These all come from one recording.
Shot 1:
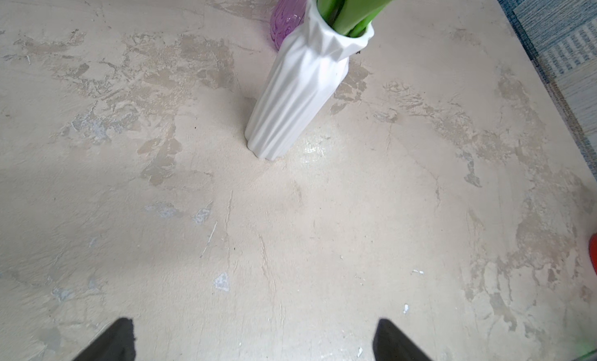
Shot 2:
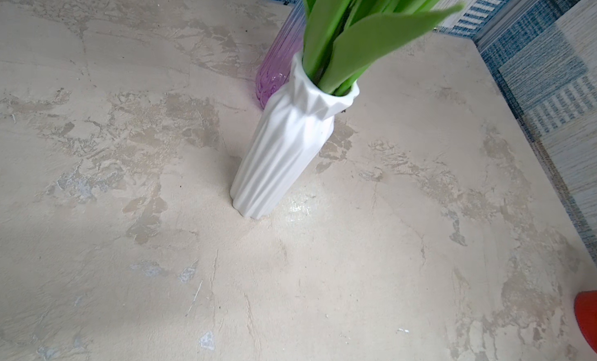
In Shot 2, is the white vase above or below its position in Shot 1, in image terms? below
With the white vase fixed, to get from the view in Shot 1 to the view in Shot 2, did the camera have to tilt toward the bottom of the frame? no
